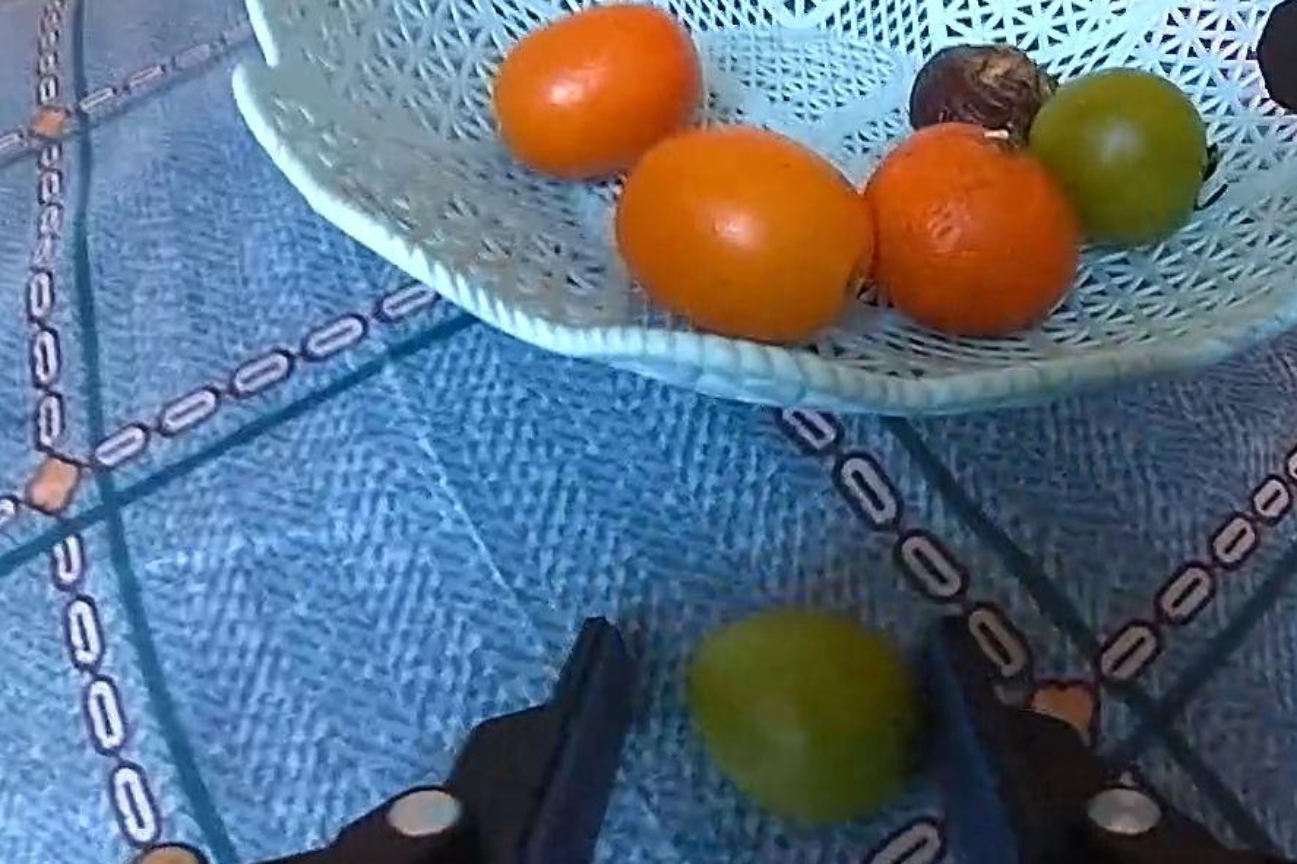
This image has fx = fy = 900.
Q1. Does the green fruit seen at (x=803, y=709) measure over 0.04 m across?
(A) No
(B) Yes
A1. (A) No

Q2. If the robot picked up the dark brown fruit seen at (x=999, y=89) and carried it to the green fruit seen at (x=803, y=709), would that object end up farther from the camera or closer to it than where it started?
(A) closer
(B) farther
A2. (A) closer

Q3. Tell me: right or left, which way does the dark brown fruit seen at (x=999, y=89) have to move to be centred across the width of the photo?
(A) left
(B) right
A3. (A) left

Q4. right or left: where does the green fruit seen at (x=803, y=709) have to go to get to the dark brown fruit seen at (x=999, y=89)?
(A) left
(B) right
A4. (B) right

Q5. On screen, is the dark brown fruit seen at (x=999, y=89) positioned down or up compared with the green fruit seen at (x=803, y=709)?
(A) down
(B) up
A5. (B) up

